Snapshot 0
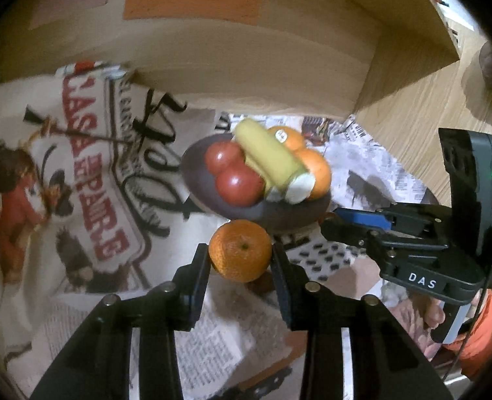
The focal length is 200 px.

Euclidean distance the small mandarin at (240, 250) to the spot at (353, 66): 47.5 centimeters.
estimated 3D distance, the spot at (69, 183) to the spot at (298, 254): 26.5 centimeters.
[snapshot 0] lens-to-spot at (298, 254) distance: 19.6 centimeters.
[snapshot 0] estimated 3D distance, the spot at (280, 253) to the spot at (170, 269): 10.5 centimeters.
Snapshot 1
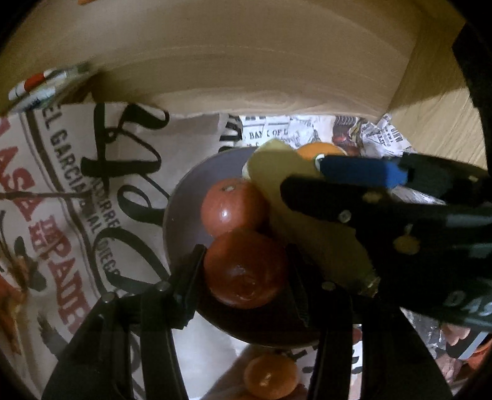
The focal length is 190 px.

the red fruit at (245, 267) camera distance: 8.7 centimeters.
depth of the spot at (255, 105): 23.4 centimeters.
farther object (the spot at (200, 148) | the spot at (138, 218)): The spot at (200, 148).
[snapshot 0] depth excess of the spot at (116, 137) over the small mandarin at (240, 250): 7.9 centimeters.
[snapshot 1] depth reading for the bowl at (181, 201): 15.0 centimeters.
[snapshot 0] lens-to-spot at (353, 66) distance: 33.2 centimeters.
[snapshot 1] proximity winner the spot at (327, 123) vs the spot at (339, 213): The spot at (339, 213).
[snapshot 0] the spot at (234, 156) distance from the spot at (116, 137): 13.6 centimeters.
